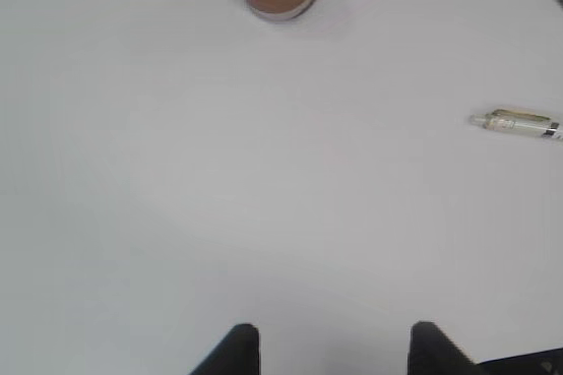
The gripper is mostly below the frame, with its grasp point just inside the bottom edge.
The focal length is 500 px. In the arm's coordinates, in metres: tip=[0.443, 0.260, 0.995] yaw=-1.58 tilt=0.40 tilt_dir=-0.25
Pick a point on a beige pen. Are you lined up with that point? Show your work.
Beige pen: at (502, 121)
Where the gripper would land: (297, 279)
Gap right in the image ≈ 0.144 m
Gap up in the image ≈ 0.112 m
Image right, in the arm's axes = (cos(yaw), sin(yaw)) = (cos(-1.58), sin(-1.58)) = (-0.009, -1.000)
Image up, in the arm's axes = (-sin(yaw), cos(yaw)) = (1.000, -0.009)
Move = gap right * image right + gap up * image up = 0.144 * (-0.009, -1.000) + 0.112 * (1.000, -0.009) = (0.111, -0.145) m
Goal = tip + move = (0.443, 0.260) + (0.111, -0.145) = (0.554, 0.115) m
Distance to move = sqrt(0.111^2 + (-0.145)^2) = 0.183 m
Lined up (within 0.02 m)? 0.183 >= 0.02, so no
